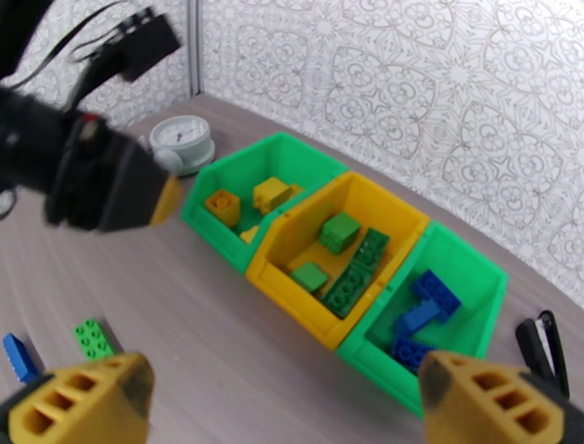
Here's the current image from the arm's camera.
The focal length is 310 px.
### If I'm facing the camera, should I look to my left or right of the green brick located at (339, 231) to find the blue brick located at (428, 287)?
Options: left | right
left

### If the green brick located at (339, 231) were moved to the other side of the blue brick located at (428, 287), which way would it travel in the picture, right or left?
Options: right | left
right

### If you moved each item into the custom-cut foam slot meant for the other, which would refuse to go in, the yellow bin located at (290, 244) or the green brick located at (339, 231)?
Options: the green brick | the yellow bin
the yellow bin

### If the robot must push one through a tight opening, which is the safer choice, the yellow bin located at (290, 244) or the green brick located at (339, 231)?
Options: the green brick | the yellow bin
the green brick

